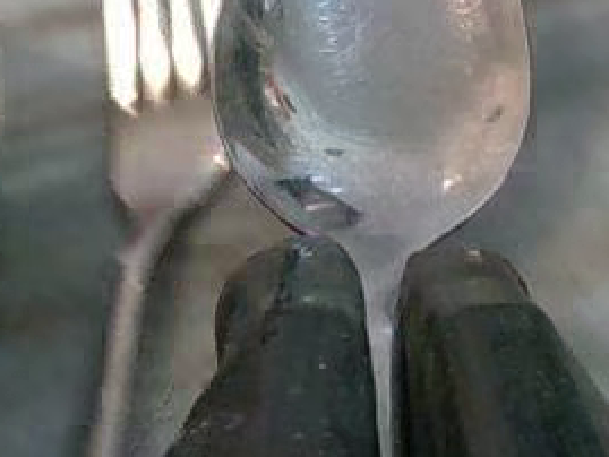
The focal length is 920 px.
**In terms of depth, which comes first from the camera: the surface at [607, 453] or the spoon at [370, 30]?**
The surface at [607, 453]

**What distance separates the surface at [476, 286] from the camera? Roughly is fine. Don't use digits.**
Ninety-two millimetres

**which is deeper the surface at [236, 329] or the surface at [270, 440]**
The surface at [236, 329]

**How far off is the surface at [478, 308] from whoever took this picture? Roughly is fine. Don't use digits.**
Eighty-seven millimetres

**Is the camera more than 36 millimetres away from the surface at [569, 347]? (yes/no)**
Yes

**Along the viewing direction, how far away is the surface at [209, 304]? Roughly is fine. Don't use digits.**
One hundred nine millimetres

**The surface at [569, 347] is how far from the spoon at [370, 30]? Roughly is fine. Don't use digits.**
Fifty-three millimetres

